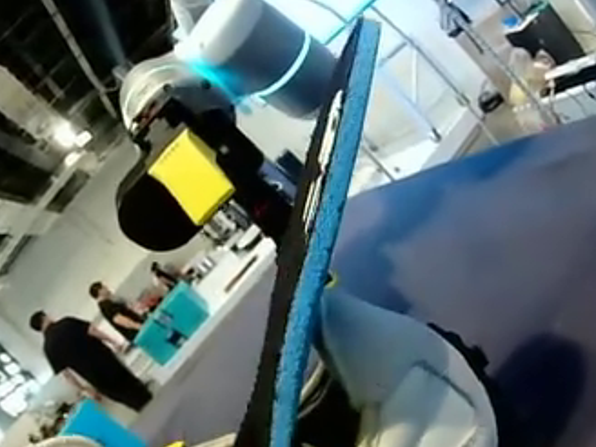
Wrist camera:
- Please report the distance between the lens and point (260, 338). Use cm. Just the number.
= 56.4
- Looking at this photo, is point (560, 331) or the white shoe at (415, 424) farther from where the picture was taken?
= point (560, 331)
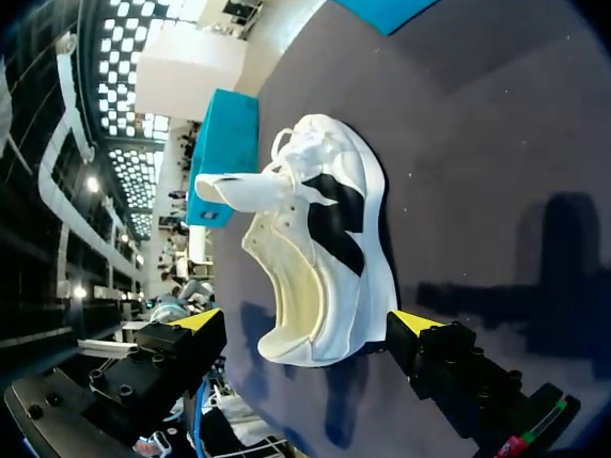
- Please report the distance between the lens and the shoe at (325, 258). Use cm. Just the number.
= 17.1
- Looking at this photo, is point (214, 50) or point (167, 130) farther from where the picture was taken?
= point (167, 130)
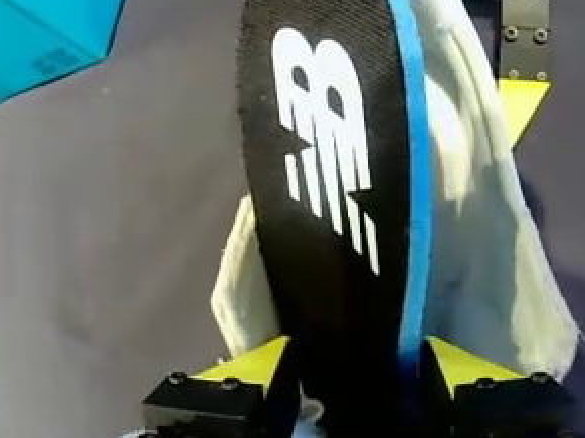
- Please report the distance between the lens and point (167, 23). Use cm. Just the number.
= 27.5
